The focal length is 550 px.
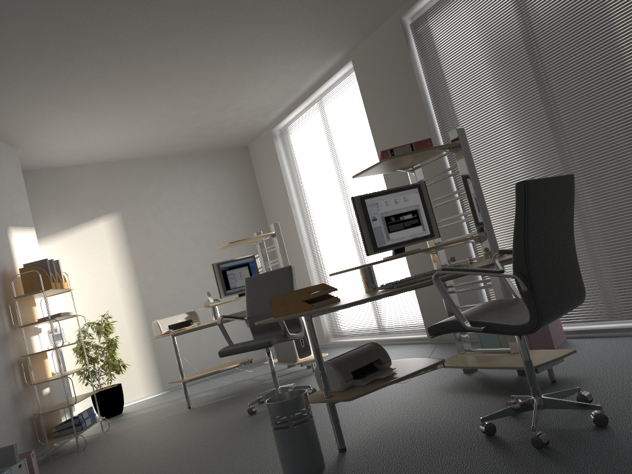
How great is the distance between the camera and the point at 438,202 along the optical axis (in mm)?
4862

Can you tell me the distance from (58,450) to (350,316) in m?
3.45

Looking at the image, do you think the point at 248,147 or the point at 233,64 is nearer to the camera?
the point at 233,64

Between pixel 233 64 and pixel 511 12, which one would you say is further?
pixel 233 64

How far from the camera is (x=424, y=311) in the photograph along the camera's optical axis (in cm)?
529

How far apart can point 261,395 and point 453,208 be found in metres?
2.27

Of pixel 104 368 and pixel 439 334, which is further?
pixel 104 368

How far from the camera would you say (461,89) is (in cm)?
449

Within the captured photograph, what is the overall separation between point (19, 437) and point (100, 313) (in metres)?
2.27

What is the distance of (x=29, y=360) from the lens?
463 cm

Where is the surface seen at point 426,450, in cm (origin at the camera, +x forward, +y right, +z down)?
(250, 50, 97)

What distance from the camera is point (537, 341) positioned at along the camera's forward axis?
3832 mm

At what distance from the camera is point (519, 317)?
233 centimetres

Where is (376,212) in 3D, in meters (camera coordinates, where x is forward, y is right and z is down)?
(3.36, 0.37, -0.15)

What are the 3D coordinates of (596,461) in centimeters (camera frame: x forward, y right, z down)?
(195, 100, 80)

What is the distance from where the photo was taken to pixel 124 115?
5591mm

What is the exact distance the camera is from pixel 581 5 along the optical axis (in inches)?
139

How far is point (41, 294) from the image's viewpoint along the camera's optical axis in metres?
4.85

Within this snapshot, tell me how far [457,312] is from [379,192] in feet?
3.99

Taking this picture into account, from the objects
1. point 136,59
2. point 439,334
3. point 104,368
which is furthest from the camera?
point 104,368

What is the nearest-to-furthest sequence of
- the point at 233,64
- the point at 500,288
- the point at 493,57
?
1. the point at 500,288
2. the point at 493,57
3. the point at 233,64

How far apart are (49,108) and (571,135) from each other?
4371mm

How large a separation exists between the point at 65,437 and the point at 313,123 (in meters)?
4.13
